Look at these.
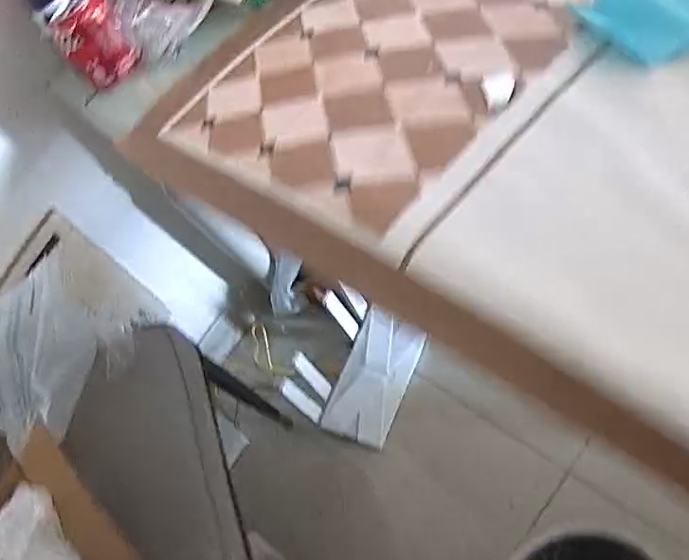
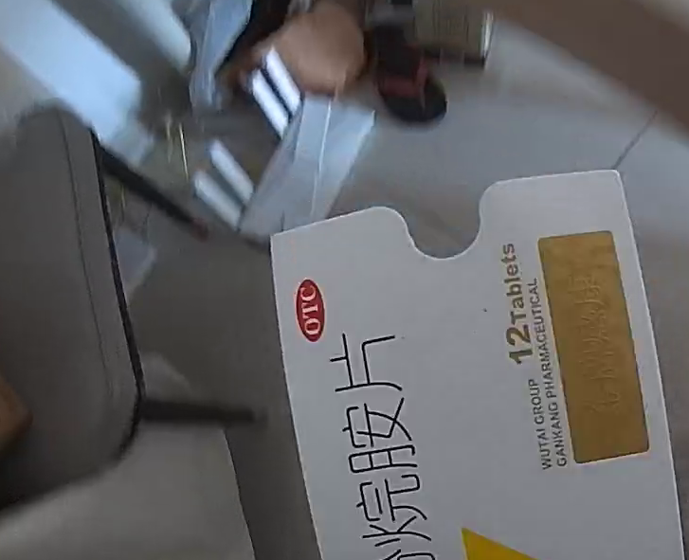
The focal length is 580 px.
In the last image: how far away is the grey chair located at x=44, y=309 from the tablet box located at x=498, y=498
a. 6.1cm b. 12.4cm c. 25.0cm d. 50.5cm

d

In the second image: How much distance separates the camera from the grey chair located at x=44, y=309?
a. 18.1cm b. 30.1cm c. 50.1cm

c

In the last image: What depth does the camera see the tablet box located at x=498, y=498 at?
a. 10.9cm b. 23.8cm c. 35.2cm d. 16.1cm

a

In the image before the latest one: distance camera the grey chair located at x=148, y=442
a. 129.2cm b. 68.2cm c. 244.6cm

b

